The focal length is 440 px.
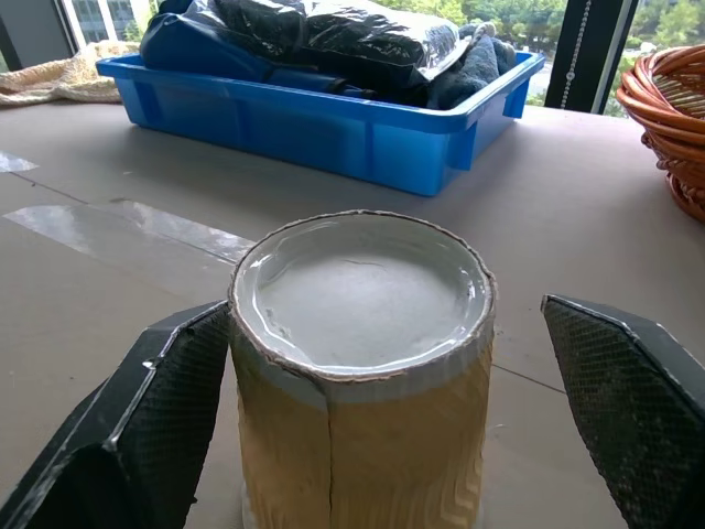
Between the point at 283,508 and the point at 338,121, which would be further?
the point at 338,121

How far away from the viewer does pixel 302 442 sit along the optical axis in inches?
2.69

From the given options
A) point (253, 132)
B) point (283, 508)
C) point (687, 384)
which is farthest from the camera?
point (253, 132)

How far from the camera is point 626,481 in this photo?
69 mm

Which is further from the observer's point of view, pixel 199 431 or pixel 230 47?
pixel 230 47

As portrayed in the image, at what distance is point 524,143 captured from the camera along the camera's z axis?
0.357 meters

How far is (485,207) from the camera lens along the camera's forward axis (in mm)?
272

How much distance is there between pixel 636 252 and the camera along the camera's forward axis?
223mm

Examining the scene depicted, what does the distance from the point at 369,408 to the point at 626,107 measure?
0.263 m

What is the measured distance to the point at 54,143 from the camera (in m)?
0.388

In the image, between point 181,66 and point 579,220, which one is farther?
point 181,66

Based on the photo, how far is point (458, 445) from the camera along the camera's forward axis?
73 mm

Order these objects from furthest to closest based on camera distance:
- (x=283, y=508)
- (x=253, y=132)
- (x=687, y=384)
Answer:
(x=253, y=132), (x=283, y=508), (x=687, y=384)

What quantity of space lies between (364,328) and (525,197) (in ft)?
0.801

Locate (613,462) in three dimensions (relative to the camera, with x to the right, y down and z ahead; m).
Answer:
(0.045, 0.033, 0.072)

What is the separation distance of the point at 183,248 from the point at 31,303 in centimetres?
7.4

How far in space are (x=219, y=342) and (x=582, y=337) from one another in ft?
0.235

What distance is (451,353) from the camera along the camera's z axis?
0.066 metres

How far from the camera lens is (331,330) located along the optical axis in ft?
0.238

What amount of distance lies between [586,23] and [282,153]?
1.341ft

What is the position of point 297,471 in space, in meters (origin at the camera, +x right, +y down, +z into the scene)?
(-0.008, 0.034, 0.072)

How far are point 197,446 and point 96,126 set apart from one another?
45.4cm

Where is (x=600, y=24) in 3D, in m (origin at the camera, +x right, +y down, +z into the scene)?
(0.289, -0.276, 0.483)
